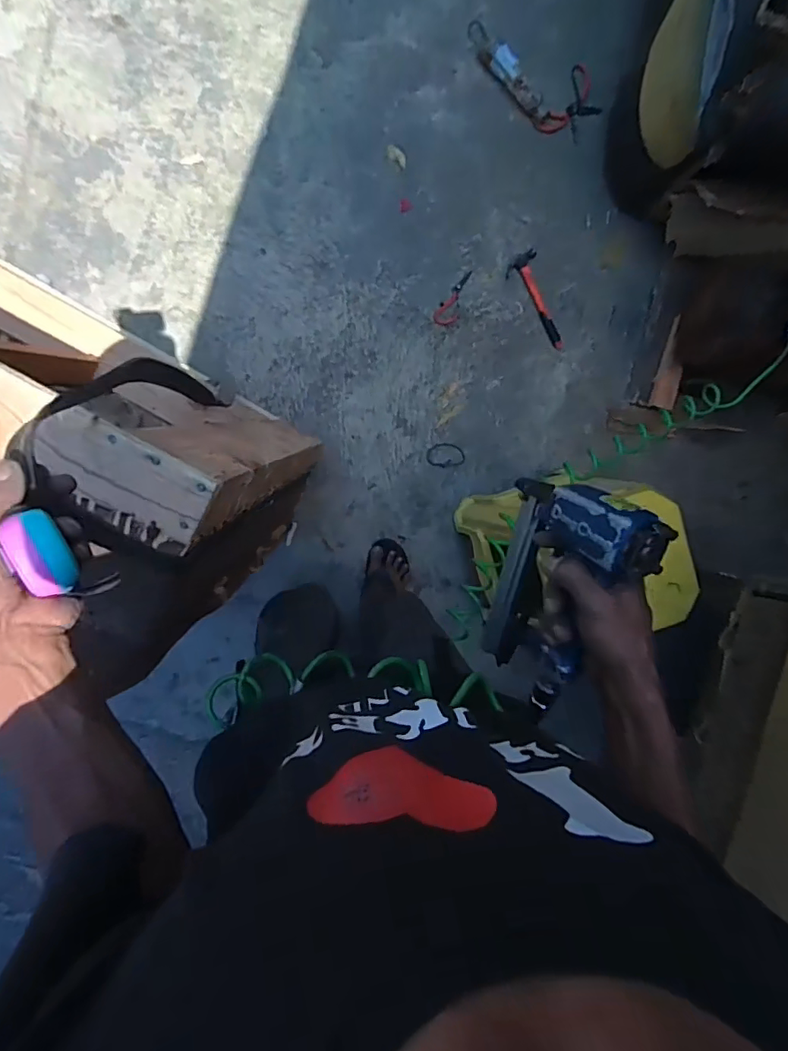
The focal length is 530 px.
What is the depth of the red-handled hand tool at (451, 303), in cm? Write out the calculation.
Edge pixels: (472, 272), (434, 323)
True size parallel to the image plane ≈ 16.9 cm
Size in pixels = √((472 − 434)² + (323 − 272)²) = 64 px
Distance = focal length × true size ÷ size in pixels = 530 × 16.9 ÷ 64 = 140.0 cm
